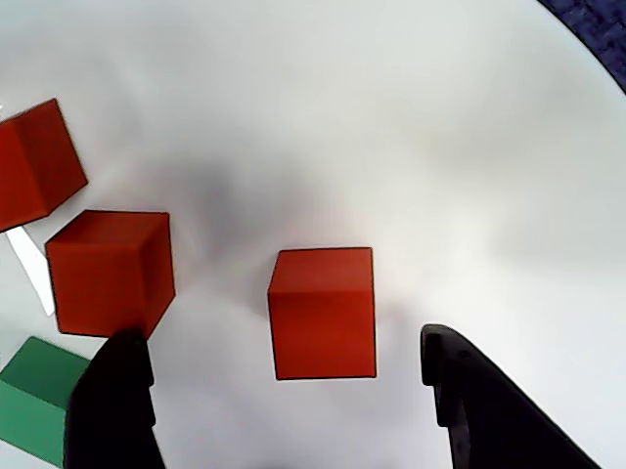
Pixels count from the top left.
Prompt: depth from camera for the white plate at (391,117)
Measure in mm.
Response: 105 millimeters

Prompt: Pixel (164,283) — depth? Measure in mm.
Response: 115 millimeters

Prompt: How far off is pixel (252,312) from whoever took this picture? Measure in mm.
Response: 123 millimeters

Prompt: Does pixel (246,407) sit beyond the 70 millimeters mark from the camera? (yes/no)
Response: yes

